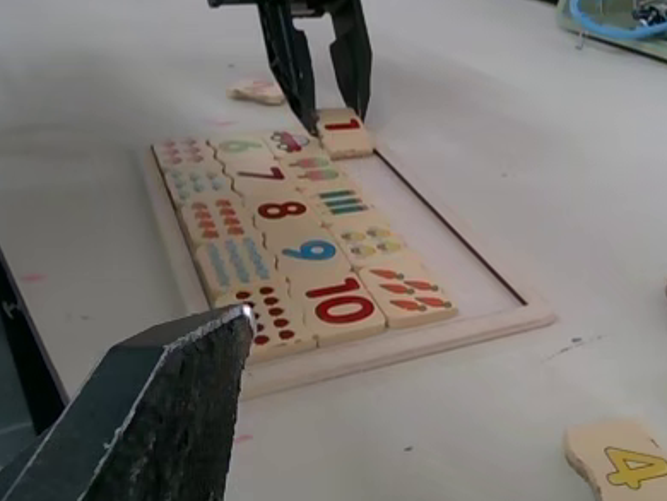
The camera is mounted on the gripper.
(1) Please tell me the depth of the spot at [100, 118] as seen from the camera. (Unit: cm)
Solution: 39.7 centimetres.
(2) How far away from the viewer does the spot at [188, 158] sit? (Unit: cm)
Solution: 34.7 centimetres.
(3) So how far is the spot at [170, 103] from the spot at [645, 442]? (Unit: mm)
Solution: 335 millimetres.
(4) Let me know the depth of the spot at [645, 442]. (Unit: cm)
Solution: 19.0 centimetres.
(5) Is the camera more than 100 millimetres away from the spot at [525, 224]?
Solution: Yes.
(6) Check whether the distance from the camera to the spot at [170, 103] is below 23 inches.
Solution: Yes.
